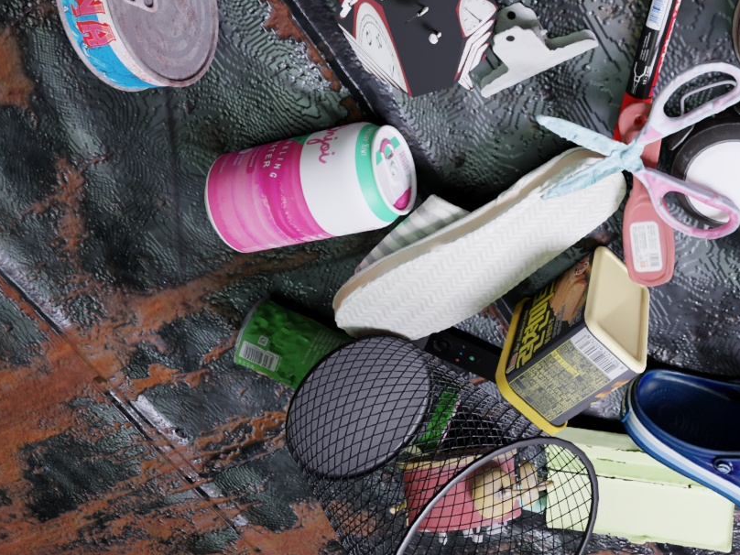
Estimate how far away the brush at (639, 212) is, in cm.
66.0
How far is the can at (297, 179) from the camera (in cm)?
70.8
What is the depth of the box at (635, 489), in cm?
82.9
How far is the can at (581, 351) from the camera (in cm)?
69.8
